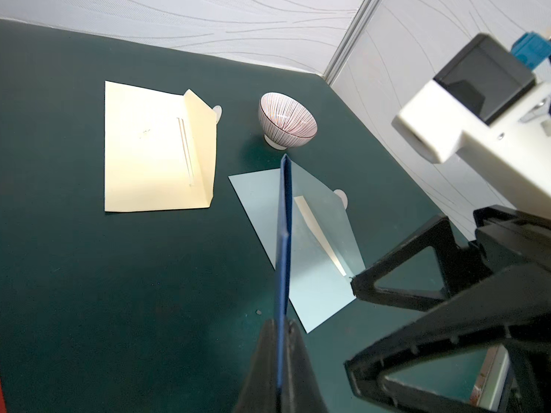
nearer the camera, the point at column 310, row 120 or the point at column 1, row 284	the point at column 1, row 284
depth of the point at column 36, row 367	0.190 m
estimated depth of the point at column 418, row 207	0.605 m
depth of the point at column 44, row 315	0.200 m
lens-to-point at column 104, row 407 distance	0.204 m
